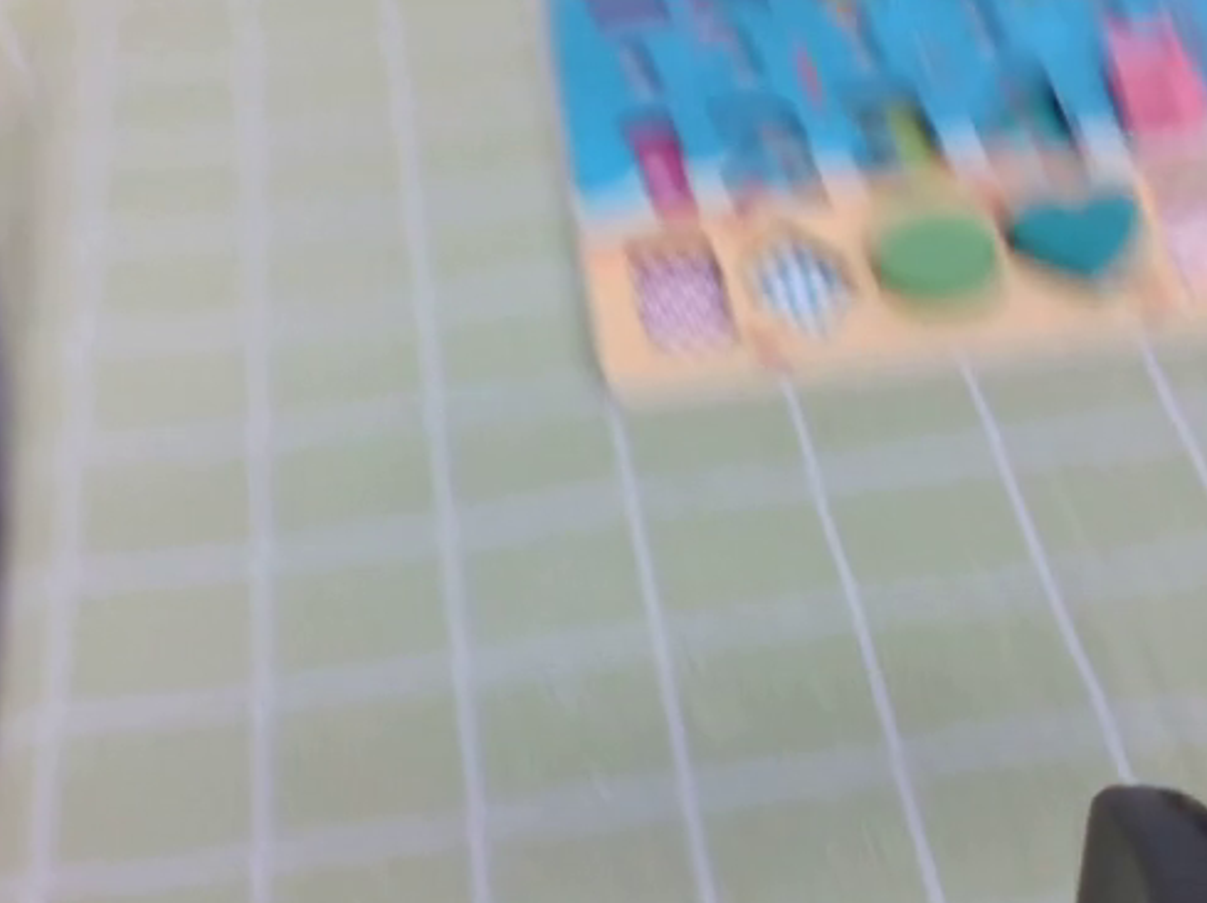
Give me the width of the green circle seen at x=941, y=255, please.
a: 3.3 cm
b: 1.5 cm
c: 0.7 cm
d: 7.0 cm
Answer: a
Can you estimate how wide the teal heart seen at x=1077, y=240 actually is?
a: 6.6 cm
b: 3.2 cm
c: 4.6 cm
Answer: b
